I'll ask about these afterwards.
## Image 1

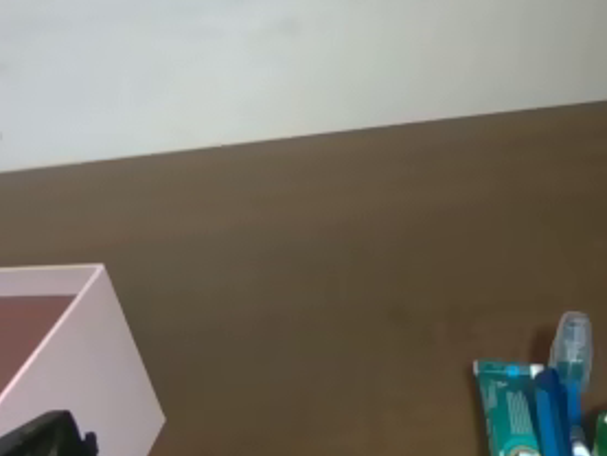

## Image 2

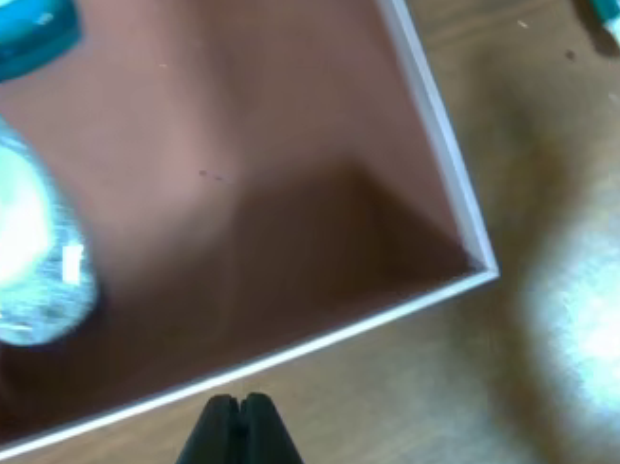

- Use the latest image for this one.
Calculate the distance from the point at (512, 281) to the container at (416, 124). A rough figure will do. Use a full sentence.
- The distance from the point at (512, 281) to the container at (416, 124) is 12 centimeters.
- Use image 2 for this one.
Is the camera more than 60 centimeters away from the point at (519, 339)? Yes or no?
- no
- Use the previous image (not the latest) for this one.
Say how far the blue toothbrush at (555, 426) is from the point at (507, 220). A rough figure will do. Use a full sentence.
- A string stretched from the blue toothbrush at (555, 426) to the point at (507, 220) would measure 20 centimeters.
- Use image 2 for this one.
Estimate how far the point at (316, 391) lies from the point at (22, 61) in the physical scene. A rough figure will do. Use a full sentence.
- The point at (316, 391) lies at a distance from the point at (22, 61) of about 21 centimeters.
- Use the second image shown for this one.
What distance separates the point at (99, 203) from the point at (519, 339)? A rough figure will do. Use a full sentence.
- The straight-line distance between the point at (99, 203) and the point at (519, 339) is 22 centimeters.
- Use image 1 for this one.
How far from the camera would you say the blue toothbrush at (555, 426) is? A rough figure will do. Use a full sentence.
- The blue toothbrush at (555, 426) is at a depth of 28 centimeters.
